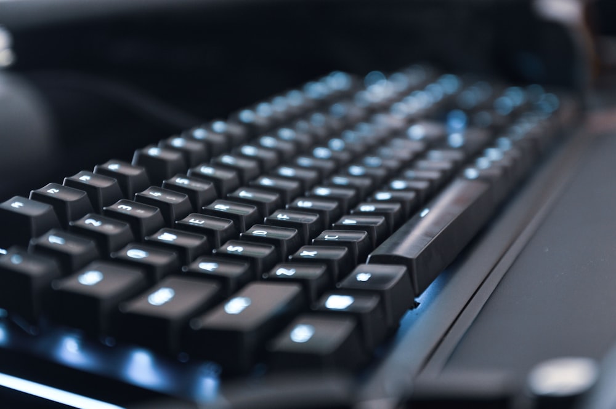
**Find the depth of the spot at pixel 344,264.
1. 336 millimetres
2. 181 millimetres**
1.

**Find the depth of the keycap seen at 437,232.
1. 86 millimetres
2. 360 millimetres
3. 176 millimetres**
2.

**Find the depth of the spot at pixel 130,323.
1. 300 millimetres
2. 72 millimetres
3. 147 millimetres
4. 611 millimetres**
1.

**Find the depth of the spot at pixel 168,311.
1. 298 millimetres
2. 650 millimetres
3. 1416 millimetres**
1.

**Find the depth of the spot at pixel 265,291.
1. 311 millimetres
2. 595 millimetres**
1.

